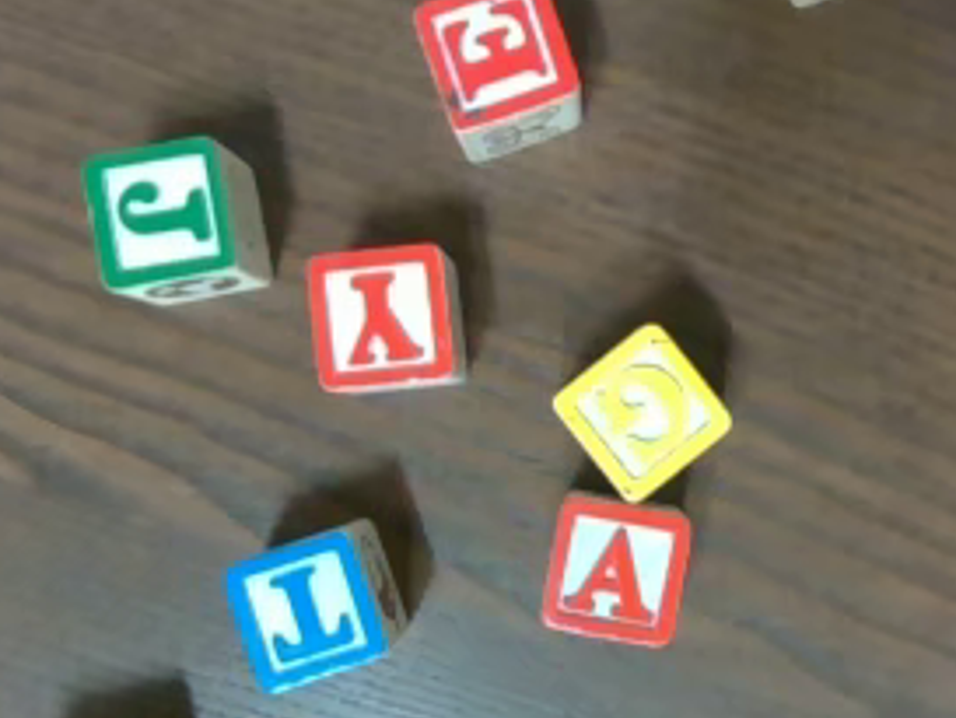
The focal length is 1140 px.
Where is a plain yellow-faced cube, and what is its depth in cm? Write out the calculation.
Pixel: (639, 408)
Endpoints: (588, 455), (697, 371)
Span in pixels = sqrt((697 - 588)**2 + (455 - 371)**2) = 138 px
True span ~ 3.1 cm
Depth = focal length * true span / span in pixels = 1140 * 3.1 / 138 = 25.6 cm
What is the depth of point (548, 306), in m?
0.28
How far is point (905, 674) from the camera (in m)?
0.29
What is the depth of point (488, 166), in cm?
28.3
